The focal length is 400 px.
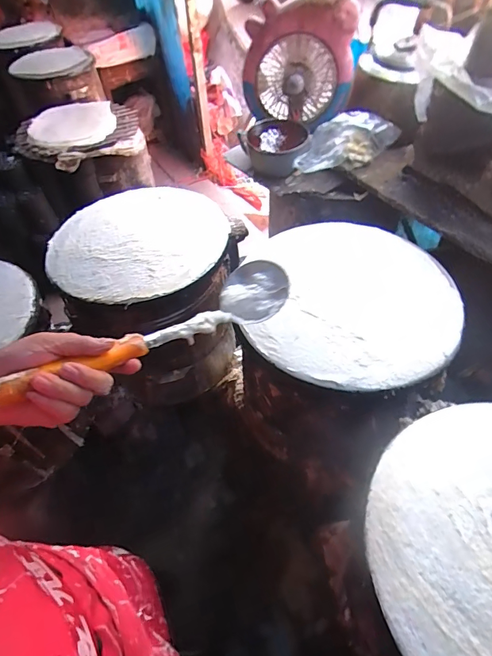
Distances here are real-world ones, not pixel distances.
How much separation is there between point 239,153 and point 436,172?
48.2 centimetres

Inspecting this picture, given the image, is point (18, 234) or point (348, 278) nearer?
point (348, 278)

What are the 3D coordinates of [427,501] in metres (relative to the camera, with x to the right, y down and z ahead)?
(0.215, 0.206, 0.482)

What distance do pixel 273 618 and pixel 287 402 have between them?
80.0cm

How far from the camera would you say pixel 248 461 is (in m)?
1.309

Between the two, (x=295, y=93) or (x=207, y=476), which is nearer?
(x=295, y=93)

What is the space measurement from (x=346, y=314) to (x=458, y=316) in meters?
0.182

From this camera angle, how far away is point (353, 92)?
3.205ft

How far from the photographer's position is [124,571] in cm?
60.0

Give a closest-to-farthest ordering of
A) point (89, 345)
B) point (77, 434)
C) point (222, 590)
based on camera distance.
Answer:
1. point (89, 345)
2. point (77, 434)
3. point (222, 590)

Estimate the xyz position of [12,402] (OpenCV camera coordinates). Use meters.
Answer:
(-0.190, 0.060, 0.316)

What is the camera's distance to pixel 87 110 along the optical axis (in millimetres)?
1666

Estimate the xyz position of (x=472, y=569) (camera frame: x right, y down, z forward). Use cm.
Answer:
(23.8, 25.4, 42.9)

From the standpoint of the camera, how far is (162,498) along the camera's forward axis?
128.7 centimetres

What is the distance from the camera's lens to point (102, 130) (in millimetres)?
1659

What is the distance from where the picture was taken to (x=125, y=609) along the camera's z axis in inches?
17.74

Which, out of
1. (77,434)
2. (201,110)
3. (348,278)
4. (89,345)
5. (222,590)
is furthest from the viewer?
(201,110)

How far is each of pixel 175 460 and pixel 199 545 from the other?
26.7 centimetres

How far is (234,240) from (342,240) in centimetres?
45.5

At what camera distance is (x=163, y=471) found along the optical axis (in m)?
1.299

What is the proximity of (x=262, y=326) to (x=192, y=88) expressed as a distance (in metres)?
2.325

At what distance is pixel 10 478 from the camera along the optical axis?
2.729ft

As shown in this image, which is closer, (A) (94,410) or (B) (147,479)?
(A) (94,410)
